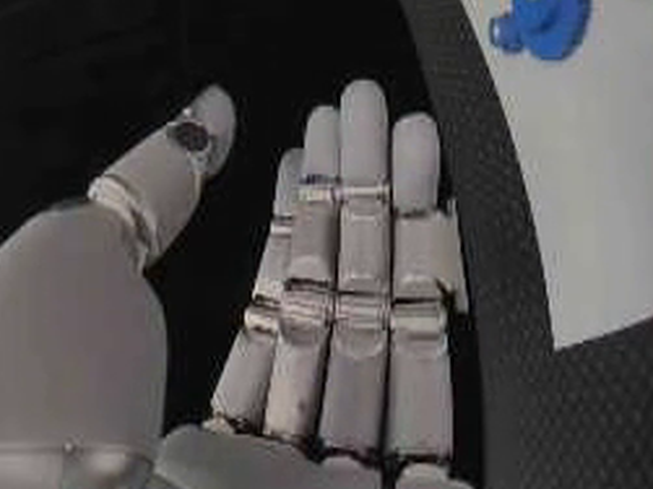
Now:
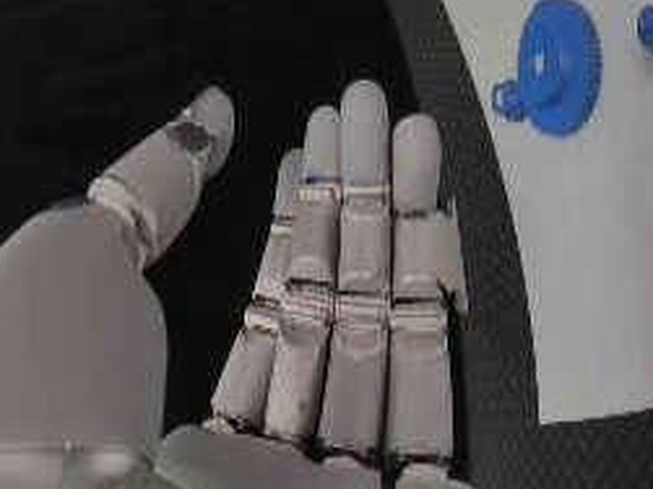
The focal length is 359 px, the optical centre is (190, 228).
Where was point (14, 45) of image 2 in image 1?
[12, 34]
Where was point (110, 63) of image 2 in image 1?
[109, 44]
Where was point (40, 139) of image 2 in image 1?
[42, 123]
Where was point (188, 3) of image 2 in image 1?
out of view
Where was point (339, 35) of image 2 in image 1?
[337, 3]
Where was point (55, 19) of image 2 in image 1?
[53, 6]
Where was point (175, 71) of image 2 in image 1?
[175, 48]
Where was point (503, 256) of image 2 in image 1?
[509, 191]
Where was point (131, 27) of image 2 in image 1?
[129, 8]
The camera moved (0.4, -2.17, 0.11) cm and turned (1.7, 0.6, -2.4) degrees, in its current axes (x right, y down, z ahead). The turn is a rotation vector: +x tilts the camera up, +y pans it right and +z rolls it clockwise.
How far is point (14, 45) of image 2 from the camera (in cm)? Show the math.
In image 1: (12, 34)
Lens distortion: too large to triangulate
Depth by eye ≈ 104.2 cm
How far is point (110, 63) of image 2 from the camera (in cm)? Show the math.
In image 1: (109, 44)
Lens distortion: too large to triangulate
Depth by eye ≈ 88.2 cm
